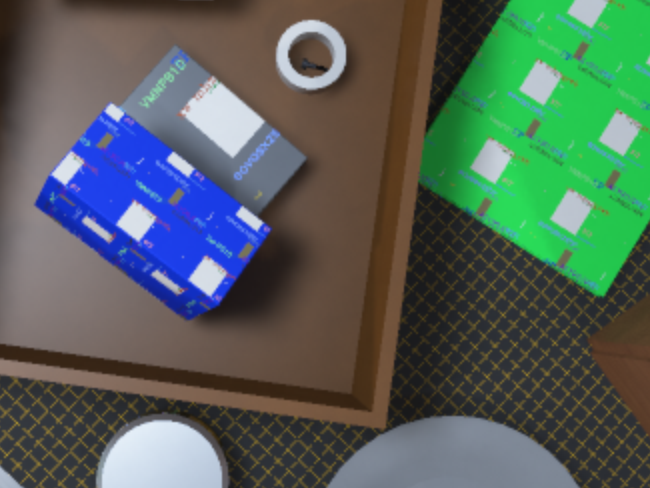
I'd like the distance from the camera to point x=397, y=391. Give it in centimetres. No need to be exact. -> 71
Estimate the camera's range to point x=131, y=67. Give it in centimetres. No need to be exact. -> 71
Distance of the book at x=589, y=95 from the lens? Give it in centimetres. No need to be exact. -> 72
If I'm looking through this camera, how far away is point x=605, y=185? Give it in centimetres. No need to be exact. -> 72
Find out if point x=315, y=53 is farther than 110 centimeters from the camera
Reply YES or NO. -> NO
what is distance of point x=321, y=87 to the camera
Give it in centimetres. No need to be exact. -> 70
Say the depth of point x=537, y=107. Give it in centimetres. No need to be exact. -> 72
